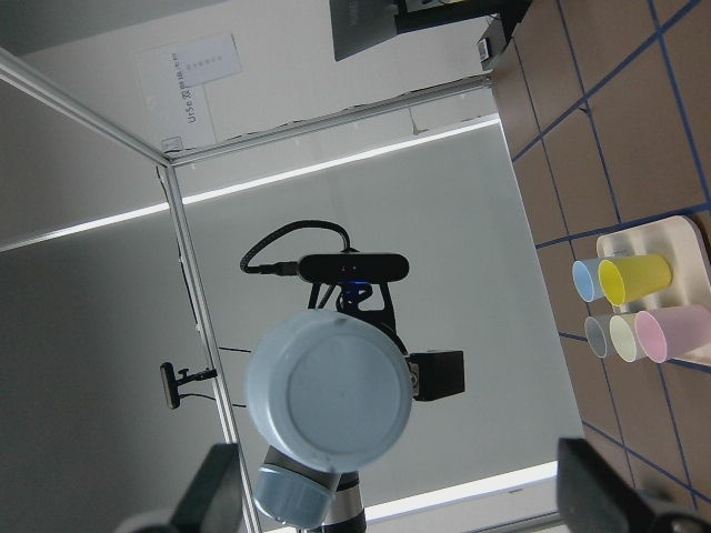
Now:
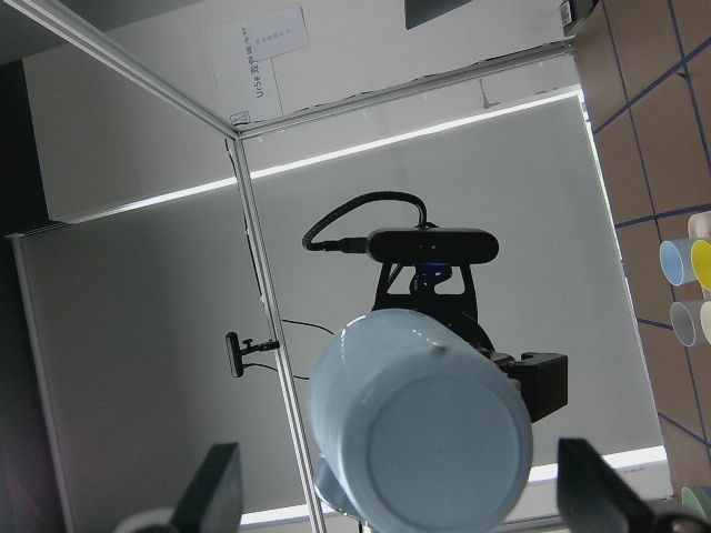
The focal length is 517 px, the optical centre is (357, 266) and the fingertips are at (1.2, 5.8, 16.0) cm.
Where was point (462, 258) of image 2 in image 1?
[380, 276]
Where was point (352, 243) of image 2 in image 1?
[285, 267]
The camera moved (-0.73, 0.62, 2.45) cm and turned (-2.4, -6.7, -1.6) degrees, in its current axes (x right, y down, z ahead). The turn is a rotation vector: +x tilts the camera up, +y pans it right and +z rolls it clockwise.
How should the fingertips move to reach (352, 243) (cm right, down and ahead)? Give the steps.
Same point in image 1: (285, 267)
Lens distortion: small
With the camera's turn undone = (285, 267) rotated by (2.4, 6.7, 1.6) degrees = (346, 244)
Parallax in x = 346 - 352 = -6 px, too small to triangulate
Depth by eye: about 36.5 cm
Right of the camera = (x - centre x) * depth / focal length = (352 - 357) * 36.5 / 517 = -0.4 cm
Down from the camera = (y - centre y) * depth / focal length = (243 - 266) * 36.5 / 517 = -1.6 cm
From the fingertips = (right, down, depth) - fingertips = (-0.4, -1.6, 36.5) - (1.2, 5.8, 16.0) = (-1.6, -7.4, 20.5) cm
Would the fingertips close on that exact spot? no
